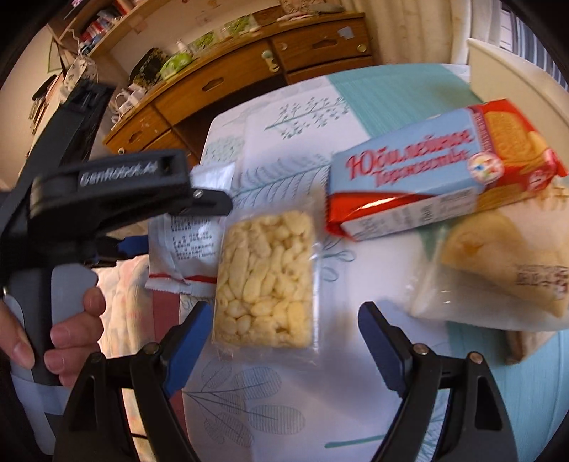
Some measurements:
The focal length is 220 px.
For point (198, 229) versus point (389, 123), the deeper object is point (389, 123).
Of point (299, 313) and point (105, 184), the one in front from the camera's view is point (105, 184).
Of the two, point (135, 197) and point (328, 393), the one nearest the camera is point (135, 197).
